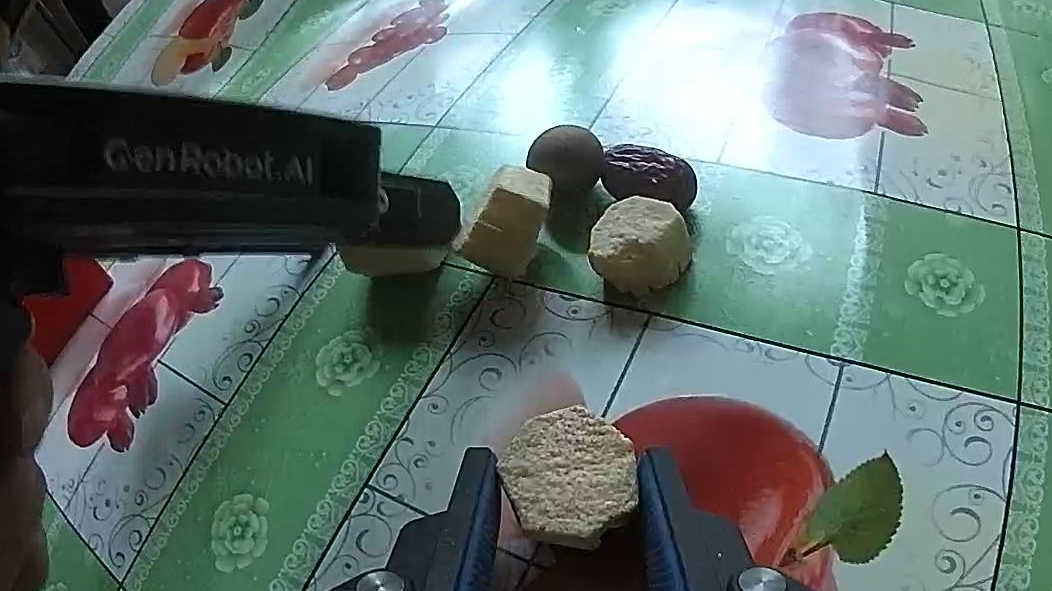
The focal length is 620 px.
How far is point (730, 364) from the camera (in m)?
0.144
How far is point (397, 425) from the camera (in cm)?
15.4
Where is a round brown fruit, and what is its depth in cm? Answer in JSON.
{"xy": [565, 155], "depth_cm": 17.4}
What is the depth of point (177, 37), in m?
0.361
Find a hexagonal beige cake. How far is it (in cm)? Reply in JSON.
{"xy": [565, 467], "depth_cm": 11.6}
